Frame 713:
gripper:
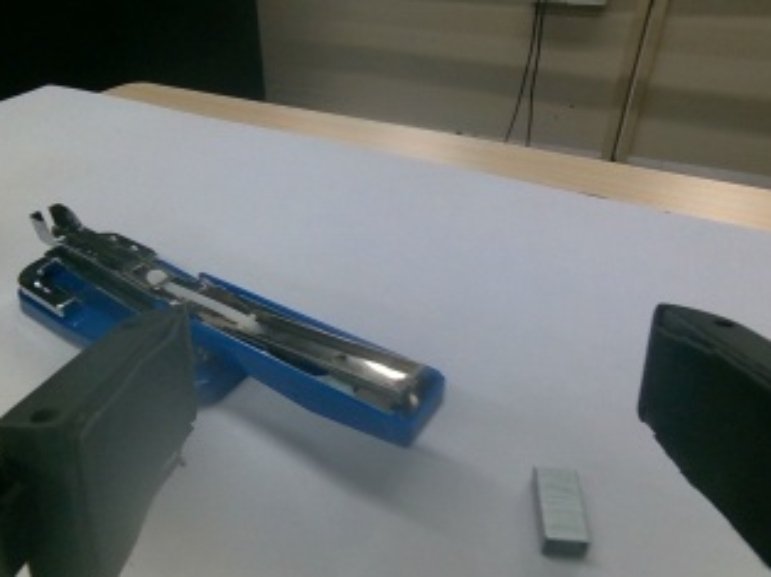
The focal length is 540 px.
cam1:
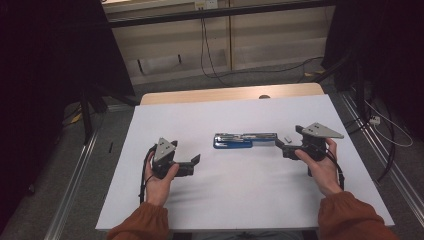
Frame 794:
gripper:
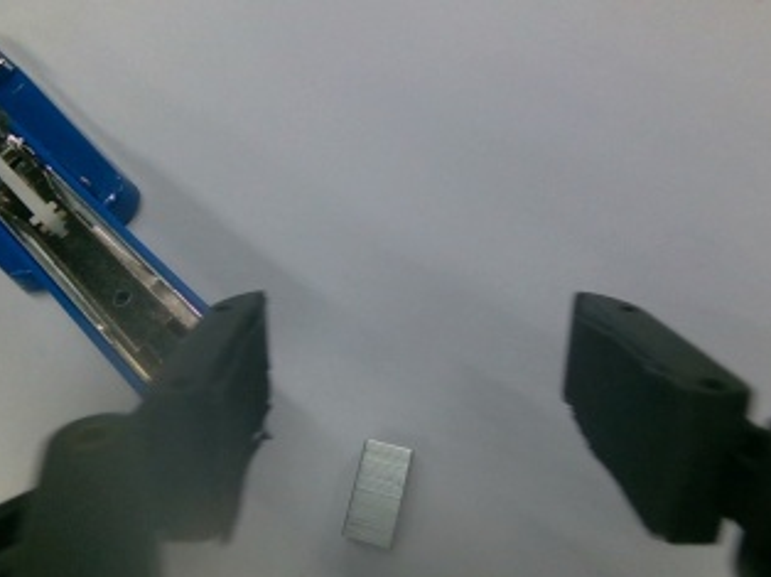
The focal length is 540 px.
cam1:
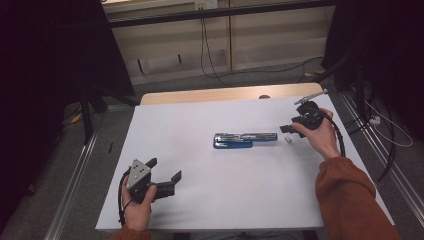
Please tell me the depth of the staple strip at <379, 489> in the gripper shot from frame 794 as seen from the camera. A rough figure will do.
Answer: It's roughly 14 cm from the lens.
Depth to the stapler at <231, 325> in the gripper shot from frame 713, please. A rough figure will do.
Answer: I'd say 19 cm.
